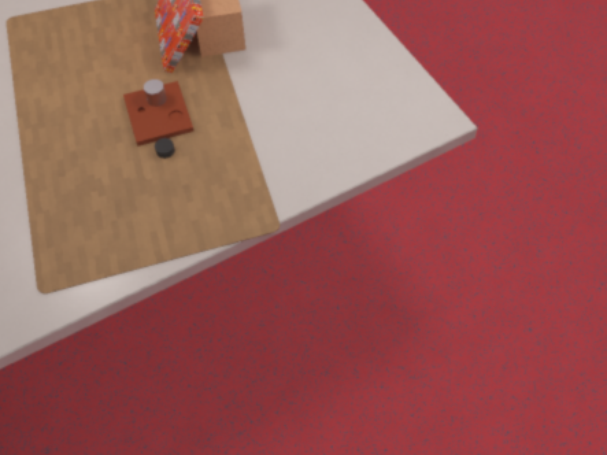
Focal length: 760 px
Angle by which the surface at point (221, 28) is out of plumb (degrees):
0
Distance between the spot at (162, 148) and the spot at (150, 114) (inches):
3
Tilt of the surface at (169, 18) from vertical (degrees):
31
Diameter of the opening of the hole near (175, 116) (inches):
1
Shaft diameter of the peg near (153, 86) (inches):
1
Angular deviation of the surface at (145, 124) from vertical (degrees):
90
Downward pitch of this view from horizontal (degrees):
58
